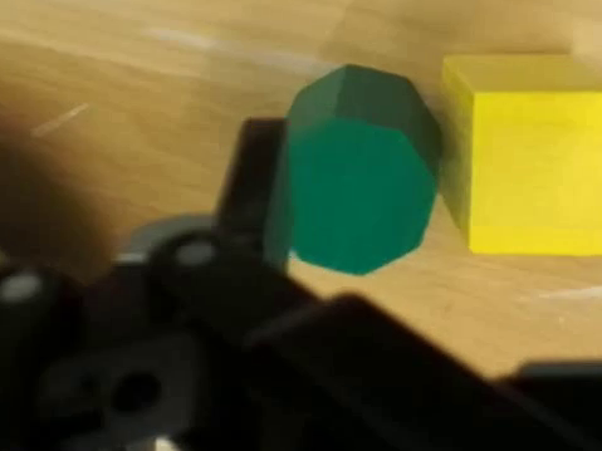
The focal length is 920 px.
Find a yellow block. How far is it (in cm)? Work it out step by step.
Position in the image: (534, 113)
Opposite edges: (535, 55), (535, 253)
Apparent size = 253 - 55 = 198 px
Physical size ≈ 4.6 cm
Depth = focal length · physical size / apparent size = 920 · 4.6 / 198 = 21.4 cm
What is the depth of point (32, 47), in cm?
23.2
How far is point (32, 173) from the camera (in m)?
0.238
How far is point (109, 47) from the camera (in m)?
0.231
